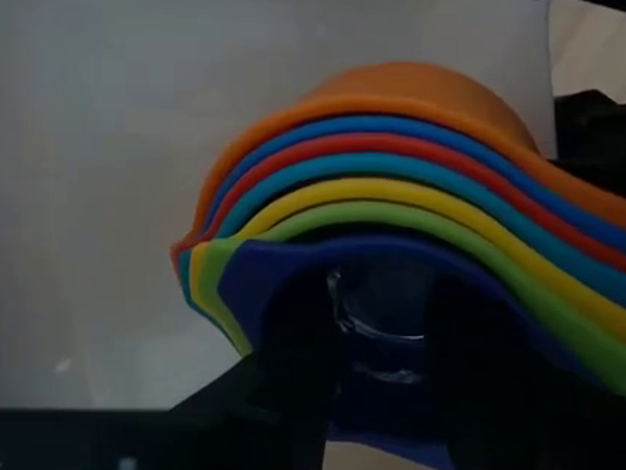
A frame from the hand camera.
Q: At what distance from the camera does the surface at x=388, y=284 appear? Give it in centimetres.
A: 10.2
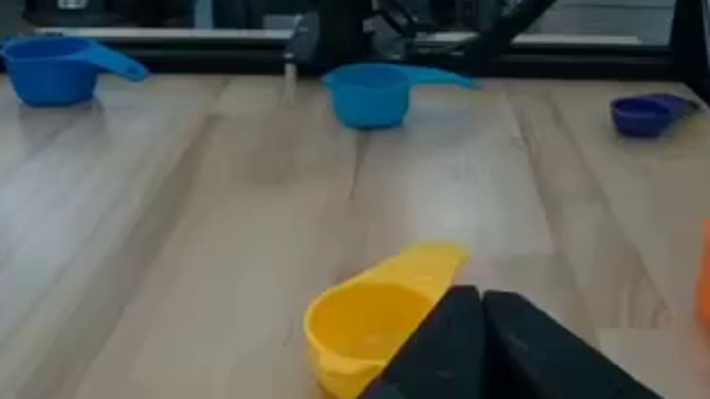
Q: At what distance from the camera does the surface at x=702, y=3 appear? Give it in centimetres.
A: 71.6
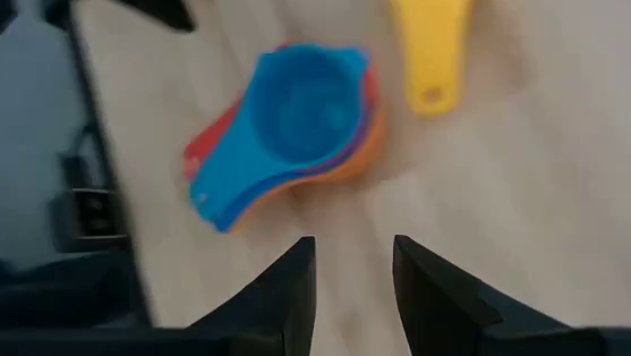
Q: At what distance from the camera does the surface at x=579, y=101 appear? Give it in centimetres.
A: 22.4
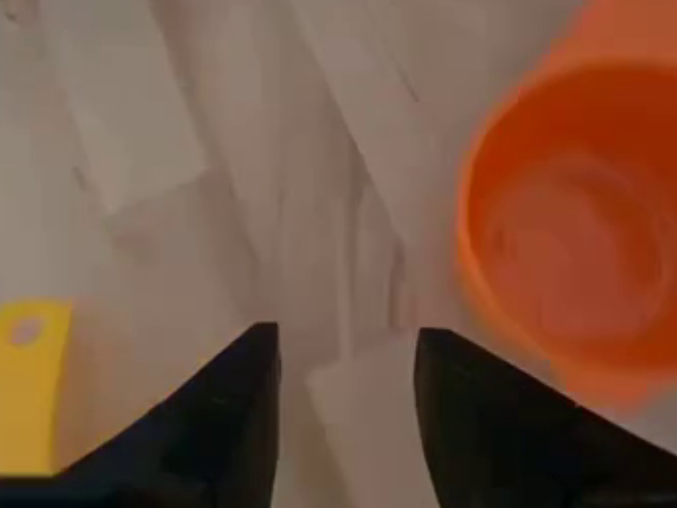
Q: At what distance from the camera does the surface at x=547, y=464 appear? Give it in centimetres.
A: 6.5
